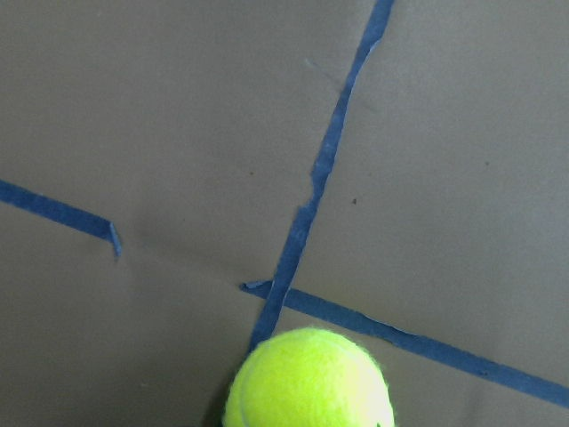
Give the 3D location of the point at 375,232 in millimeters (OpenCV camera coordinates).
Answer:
(47, 11, 213)

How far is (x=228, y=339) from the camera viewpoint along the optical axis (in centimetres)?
20.6

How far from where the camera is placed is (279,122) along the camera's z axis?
215mm

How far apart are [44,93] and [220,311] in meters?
0.14

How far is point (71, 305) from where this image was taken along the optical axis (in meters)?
0.20

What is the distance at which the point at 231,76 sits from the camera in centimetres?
21.6

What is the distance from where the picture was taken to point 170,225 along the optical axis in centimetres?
20.9

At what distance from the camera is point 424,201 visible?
8.47 inches

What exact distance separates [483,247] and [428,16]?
0.13 meters

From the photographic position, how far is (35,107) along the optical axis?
21.1 centimetres

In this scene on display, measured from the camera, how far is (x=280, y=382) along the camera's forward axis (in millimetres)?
151

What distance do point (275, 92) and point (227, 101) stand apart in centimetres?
2.6

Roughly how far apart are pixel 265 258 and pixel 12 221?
5.07 inches

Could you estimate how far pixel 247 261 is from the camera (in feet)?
0.69

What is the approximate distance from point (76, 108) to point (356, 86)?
5.75 inches

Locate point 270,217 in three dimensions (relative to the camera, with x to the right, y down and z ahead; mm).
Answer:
(-8, 3, 211)

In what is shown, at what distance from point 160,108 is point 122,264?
0.08m

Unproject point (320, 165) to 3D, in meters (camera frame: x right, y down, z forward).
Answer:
(0.018, -0.025, 0.214)
